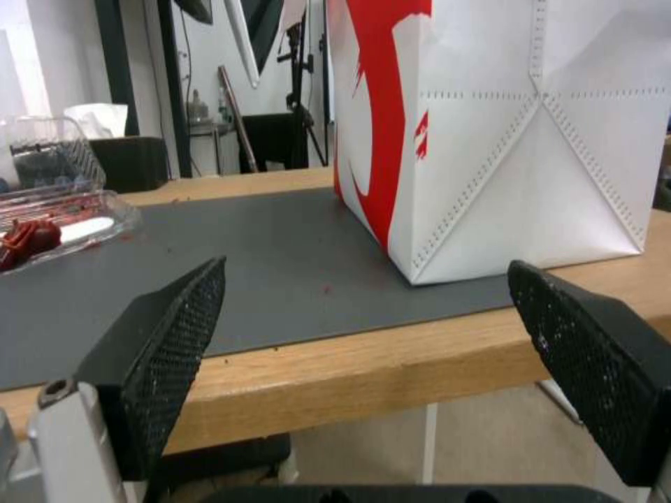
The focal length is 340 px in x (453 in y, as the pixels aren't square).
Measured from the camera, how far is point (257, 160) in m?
2.81

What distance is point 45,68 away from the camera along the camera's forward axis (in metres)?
0.70

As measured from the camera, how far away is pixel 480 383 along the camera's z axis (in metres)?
0.17

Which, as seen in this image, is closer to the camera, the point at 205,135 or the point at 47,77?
the point at 47,77

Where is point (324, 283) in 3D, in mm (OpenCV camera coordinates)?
(-9, 18, 246)

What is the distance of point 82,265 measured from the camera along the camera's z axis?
32.4 centimetres

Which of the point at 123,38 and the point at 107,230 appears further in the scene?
the point at 123,38

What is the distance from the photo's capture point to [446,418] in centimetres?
126.2

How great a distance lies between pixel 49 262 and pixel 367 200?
0.32m

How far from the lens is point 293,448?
1.16m

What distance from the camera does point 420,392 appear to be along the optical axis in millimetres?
164

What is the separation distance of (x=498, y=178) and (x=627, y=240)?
0.11 meters

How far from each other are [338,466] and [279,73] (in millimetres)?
2285

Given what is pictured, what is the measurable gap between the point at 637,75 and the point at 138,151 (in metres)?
0.73

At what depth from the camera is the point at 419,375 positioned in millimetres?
162

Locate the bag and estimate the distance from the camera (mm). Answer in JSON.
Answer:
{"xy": [503, 133], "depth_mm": 215}

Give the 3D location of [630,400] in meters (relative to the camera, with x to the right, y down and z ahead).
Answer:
(0.062, 0.024, 0.071)

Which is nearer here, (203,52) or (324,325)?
(324,325)
